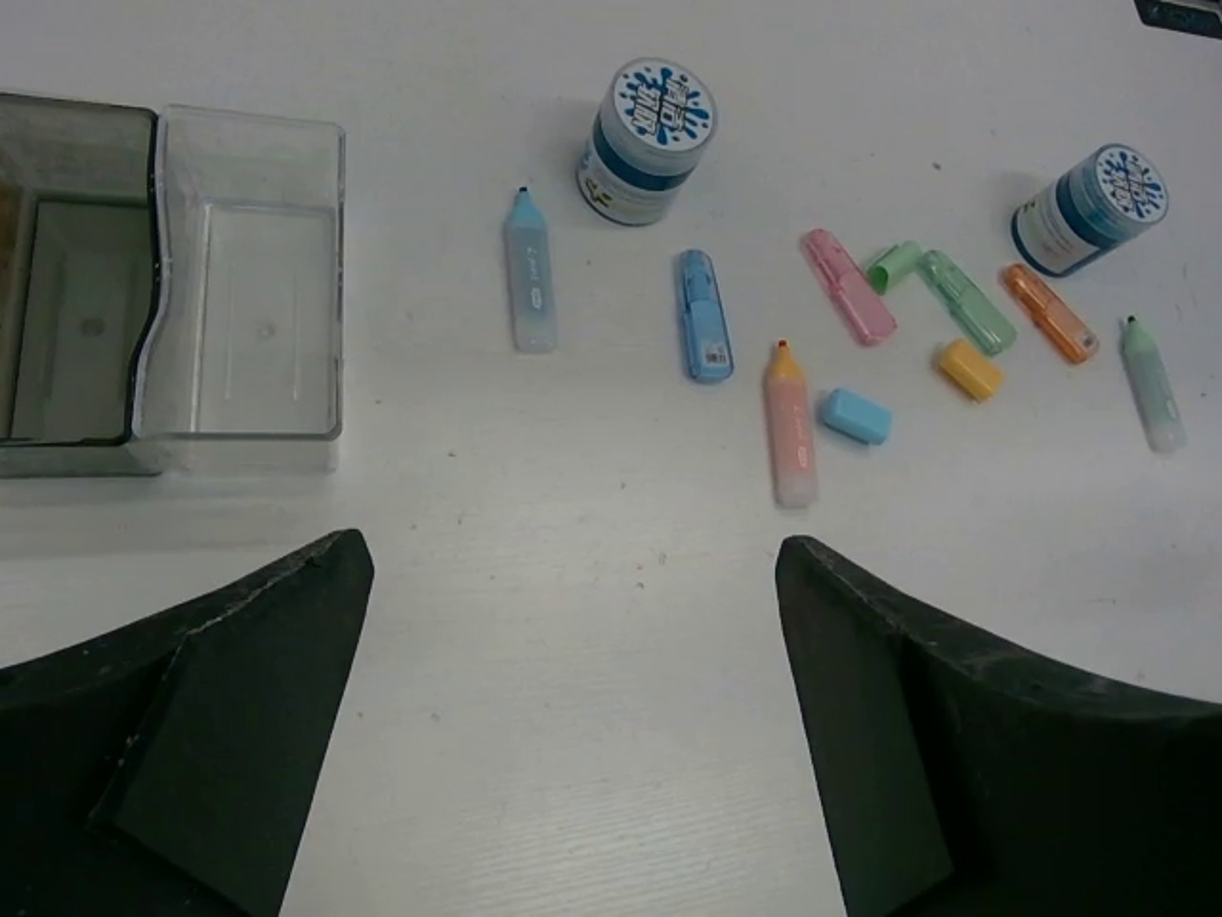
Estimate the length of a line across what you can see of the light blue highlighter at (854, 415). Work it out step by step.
Actual size ≈ 4.4 cm
Endpoints: (823, 400), (888, 433)
Apparent size = √((888 − 823)² + (433 − 400)²) = 73 px
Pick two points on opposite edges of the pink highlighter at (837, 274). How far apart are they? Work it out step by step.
Actual size ≈ 8.5 cm
Endpoints: (808, 233), (883, 339)
Apparent size = √((883 − 808)² + (339 − 233)²) = 130 px
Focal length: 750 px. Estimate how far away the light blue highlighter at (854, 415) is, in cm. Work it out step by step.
Distance from the camera = focal length × actual size / apparent size = 750 × 4.4 / 73 = 45.2 cm
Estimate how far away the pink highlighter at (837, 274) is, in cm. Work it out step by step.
Distance from the camera = focal length × actual size / apparent size = 750 × 8.5 / 130 = 49.0 cm
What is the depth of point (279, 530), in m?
0.36
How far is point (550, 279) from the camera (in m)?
0.43
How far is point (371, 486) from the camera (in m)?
0.38
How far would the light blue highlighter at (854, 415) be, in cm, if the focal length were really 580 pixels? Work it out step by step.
Distance from the camera = focal length × actual size / apparent size = 580 × 4.4 / 73 = 35.0 cm
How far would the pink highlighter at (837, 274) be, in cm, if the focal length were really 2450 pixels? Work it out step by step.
Distance from the camera = focal length × actual size / apparent size = 2450 × 8.5 / 130 = 160.2 cm
